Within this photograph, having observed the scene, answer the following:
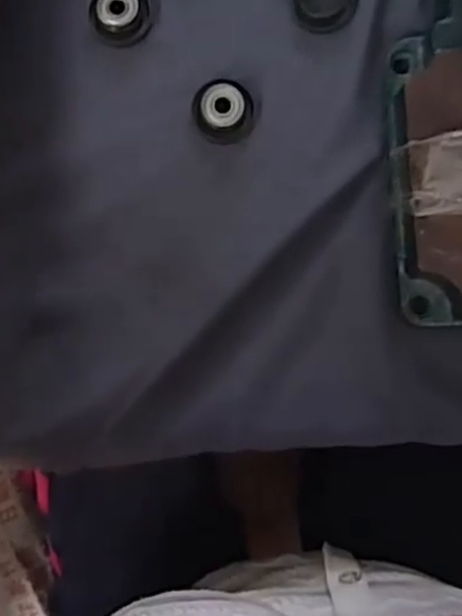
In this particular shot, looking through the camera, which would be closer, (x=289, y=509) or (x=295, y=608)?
(x=295, y=608)

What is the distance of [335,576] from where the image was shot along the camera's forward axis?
381 millimetres

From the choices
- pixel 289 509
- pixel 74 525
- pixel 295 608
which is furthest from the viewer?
pixel 289 509

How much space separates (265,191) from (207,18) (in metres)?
0.10

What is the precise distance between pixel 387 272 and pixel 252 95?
4.58 inches

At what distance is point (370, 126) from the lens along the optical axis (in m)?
0.36

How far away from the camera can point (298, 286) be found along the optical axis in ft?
1.18

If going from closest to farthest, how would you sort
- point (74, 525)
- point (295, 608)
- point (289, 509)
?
point (295, 608) < point (74, 525) < point (289, 509)

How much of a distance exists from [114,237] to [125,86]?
0.08 metres

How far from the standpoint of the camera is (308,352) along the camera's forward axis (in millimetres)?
360

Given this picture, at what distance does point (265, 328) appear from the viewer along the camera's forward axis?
359mm

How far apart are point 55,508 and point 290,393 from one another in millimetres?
190

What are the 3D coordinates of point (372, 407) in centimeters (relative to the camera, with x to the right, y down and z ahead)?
(7.1, 5.1, 35.9)

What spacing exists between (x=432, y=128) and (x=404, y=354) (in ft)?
0.36

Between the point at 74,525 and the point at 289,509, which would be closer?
the point at 74,525

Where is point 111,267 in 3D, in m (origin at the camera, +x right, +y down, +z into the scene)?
(-0.062, -0.021, 0.363)

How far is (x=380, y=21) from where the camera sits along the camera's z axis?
1.214 ft

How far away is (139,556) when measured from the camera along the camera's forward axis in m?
0.43

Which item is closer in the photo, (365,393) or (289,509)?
(365,393)

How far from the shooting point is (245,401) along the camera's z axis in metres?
0.36

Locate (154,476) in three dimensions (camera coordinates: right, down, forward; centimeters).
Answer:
(-4.8, 10.6, 43.8)

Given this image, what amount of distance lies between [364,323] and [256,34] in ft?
0.53

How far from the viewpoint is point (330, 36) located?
1.222 feet
